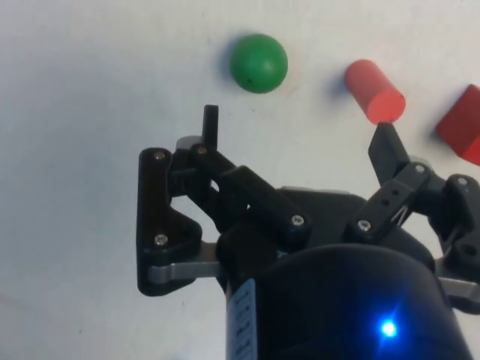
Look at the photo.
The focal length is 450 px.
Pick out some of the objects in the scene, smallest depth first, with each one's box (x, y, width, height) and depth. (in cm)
1. green ball: [230, 34, 58, 60], 32.9 cm
2. red cylinder: [344, 59, 62, 65], 33.2 cm
3. red cube: [436, 85, 44, 81], 39.4 cm

